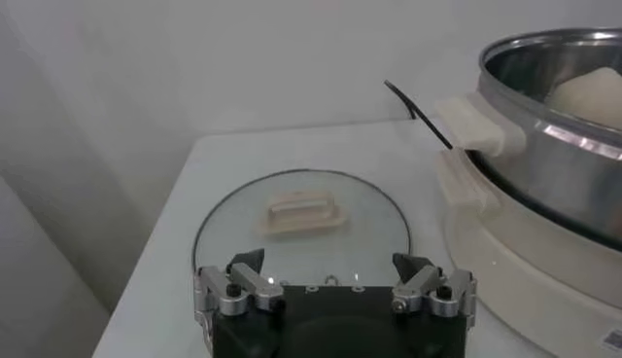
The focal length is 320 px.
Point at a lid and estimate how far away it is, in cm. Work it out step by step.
Pixel: (301, 224)
Endpoints: (202, 225), (409, 229)
Span in pixels = √((409 - 202)² + (229 - 225)²) = 207 px
True span ≈ 28.1 cm
Depth = focal length · true span / span in pixels = 320 · 28.1 / 207 = 43.4 cm
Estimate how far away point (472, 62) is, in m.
0.608
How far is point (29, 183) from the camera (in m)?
0.681
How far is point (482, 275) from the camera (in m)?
0.318
